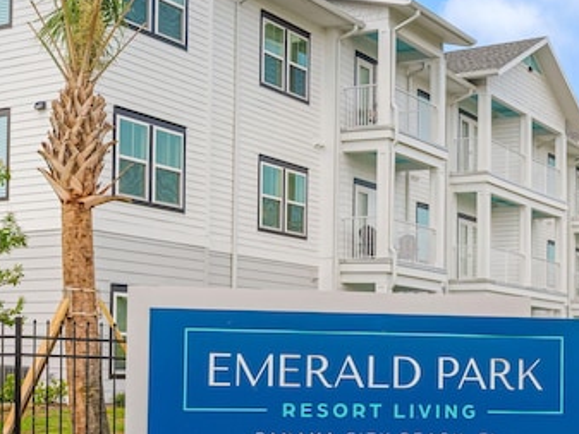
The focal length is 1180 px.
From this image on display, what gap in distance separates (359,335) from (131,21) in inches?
548

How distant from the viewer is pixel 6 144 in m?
22.7

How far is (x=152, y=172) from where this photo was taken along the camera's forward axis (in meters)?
23.4

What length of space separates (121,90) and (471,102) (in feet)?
54.7

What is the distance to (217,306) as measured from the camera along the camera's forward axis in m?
10.4

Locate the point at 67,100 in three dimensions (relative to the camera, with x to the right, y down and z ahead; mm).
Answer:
(-2441, -1289, 13131)

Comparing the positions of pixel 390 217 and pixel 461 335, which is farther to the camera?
pixel 390 217

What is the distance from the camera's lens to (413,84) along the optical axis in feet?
109

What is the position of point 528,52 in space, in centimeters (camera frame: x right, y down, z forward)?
(752, -519, 3704)

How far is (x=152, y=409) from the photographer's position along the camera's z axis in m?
10.3

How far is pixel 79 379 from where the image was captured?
509 inches

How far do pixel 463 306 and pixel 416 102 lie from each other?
20856 mm

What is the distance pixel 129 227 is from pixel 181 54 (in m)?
3.91

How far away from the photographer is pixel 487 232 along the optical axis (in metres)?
33.4

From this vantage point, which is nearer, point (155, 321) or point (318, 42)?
point (155, 321)

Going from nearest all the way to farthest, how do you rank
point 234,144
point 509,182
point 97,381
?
point 97,381, point 234,144, point 509,182

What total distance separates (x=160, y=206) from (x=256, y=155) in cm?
382

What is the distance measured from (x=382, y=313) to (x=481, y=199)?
2398 centimetres

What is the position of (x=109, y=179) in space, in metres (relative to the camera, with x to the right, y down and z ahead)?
(-3.36, -0.71, 22.22)

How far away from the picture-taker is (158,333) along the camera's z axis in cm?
1032

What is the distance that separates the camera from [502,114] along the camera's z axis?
3886 centimetres

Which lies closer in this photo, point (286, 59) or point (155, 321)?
point (155, 321)

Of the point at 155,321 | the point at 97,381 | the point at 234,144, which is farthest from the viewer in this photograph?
the point at 234,144
